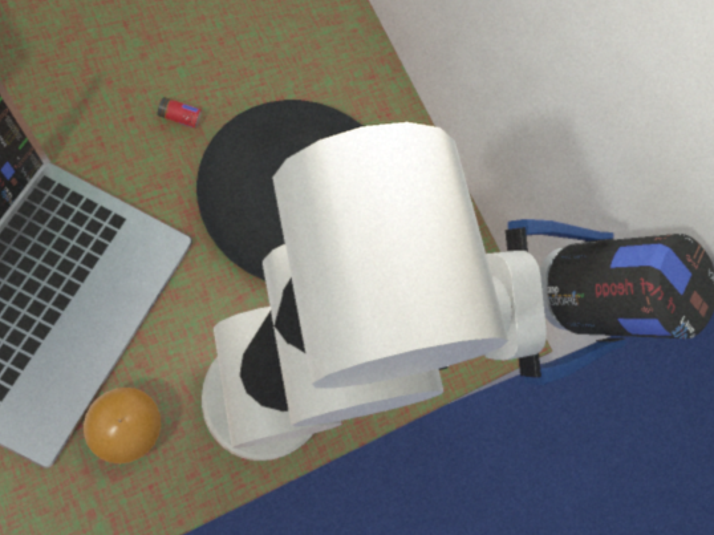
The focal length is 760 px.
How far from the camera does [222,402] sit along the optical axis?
2.837ft

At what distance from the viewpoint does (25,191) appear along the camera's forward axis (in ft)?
2.99

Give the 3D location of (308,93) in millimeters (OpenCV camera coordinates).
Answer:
(-67, -240, 1041)

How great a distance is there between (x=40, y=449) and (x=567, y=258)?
1.916 feet

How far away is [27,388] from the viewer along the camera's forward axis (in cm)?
85.0

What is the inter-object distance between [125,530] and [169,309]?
244 millimetres

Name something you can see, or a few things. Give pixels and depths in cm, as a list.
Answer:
- jar (631,287): 62.6 cm
- battery (179,112): 96.7 cm

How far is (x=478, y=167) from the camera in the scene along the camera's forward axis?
100.0 cm

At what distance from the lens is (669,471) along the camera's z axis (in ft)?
5.48

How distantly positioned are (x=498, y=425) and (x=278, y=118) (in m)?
0.91

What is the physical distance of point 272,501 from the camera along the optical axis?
148.8cm

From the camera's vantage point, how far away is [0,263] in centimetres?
88.1

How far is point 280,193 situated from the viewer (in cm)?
41.5

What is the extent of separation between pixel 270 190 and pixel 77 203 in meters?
0.23

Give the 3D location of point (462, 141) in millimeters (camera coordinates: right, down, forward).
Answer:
(141, -169, 1012)

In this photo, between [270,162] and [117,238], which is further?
[270,162]
